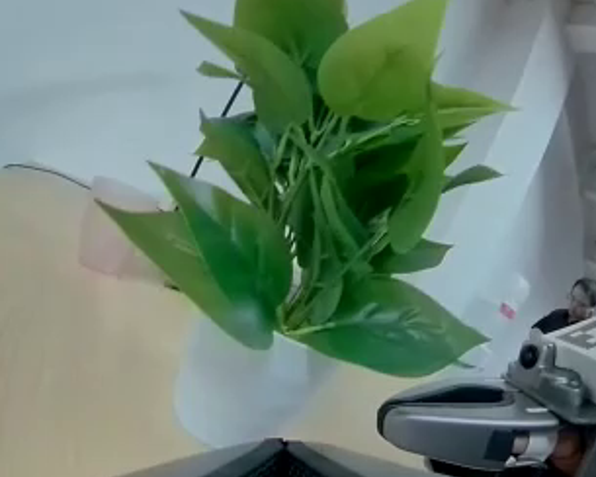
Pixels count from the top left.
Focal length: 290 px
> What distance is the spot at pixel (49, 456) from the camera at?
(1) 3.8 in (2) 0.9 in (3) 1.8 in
(1) 3.8 in
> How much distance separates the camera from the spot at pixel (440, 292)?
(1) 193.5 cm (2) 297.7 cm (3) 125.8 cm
(3) 125.8 cm
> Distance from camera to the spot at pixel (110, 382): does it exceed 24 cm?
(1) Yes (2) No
(2) No
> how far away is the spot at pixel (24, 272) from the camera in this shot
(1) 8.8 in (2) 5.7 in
(1) 8.8 in
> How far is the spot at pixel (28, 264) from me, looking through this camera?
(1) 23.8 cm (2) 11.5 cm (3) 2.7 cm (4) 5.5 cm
(1) 23.8 cm
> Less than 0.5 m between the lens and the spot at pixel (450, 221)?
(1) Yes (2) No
(2) No
